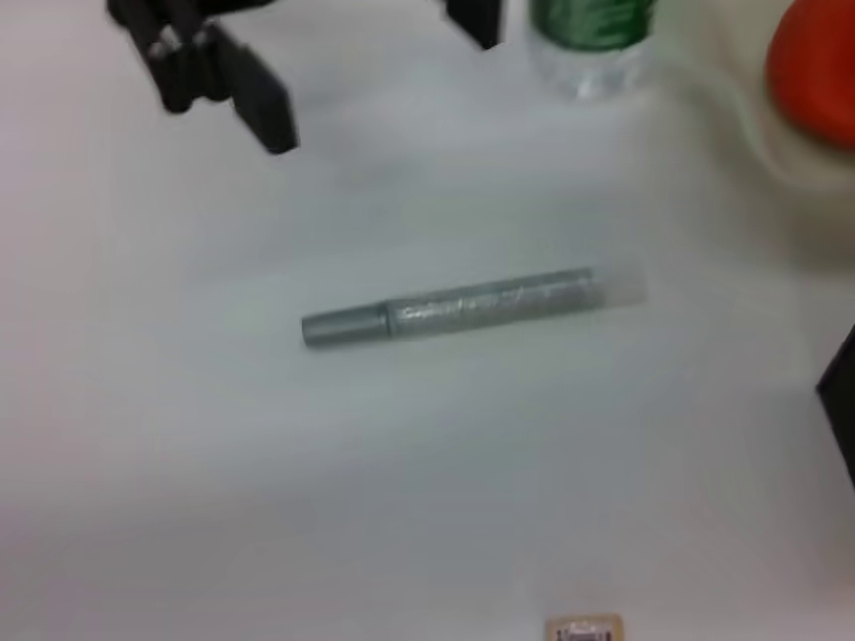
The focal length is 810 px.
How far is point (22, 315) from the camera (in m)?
0.332
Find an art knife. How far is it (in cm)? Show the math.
Position in the image: (454, 307)
Edge pixels: (303, 334), (639, 280)
Apparent size = sqrt((639 - 303)^2 + (334 - 280)^2) = 340 px
Physical size: about 13.1 cm
Distance = focal length * physical size / apparent size = 810 * 13.1 / 340 = 31.2 cm
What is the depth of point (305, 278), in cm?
33.0
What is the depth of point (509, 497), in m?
0.273
